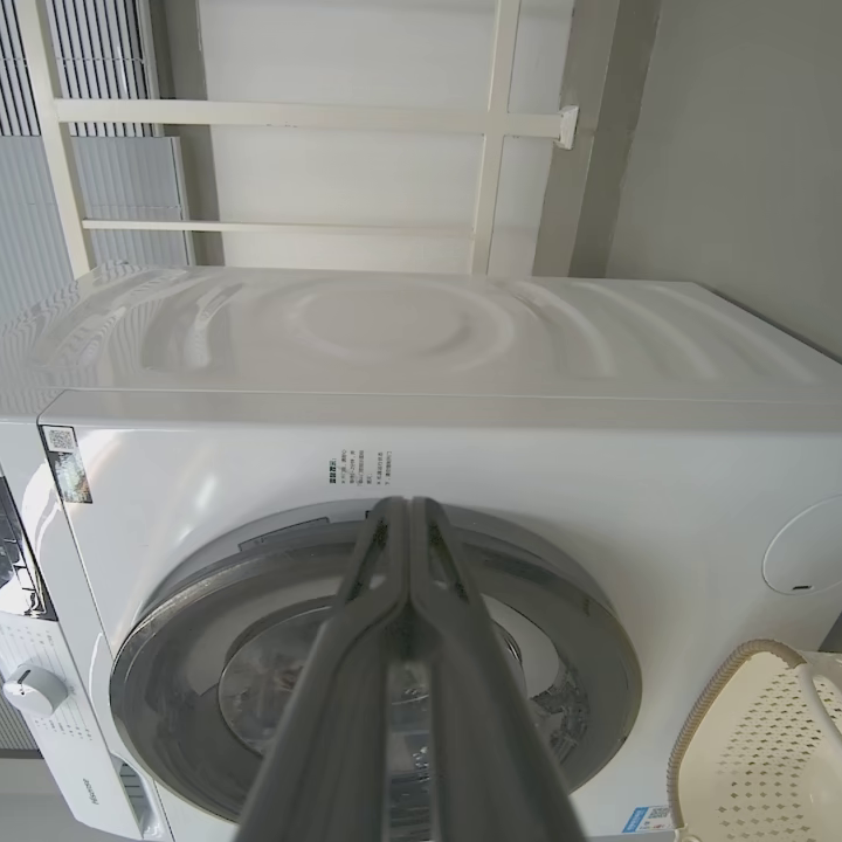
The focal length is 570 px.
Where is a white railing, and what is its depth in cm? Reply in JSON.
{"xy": [492, 124], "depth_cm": 98.2}
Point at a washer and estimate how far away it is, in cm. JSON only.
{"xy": [154, 448], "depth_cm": 38.3}
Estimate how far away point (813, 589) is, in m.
0.458
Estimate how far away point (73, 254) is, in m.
1.009
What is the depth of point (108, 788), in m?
0.592
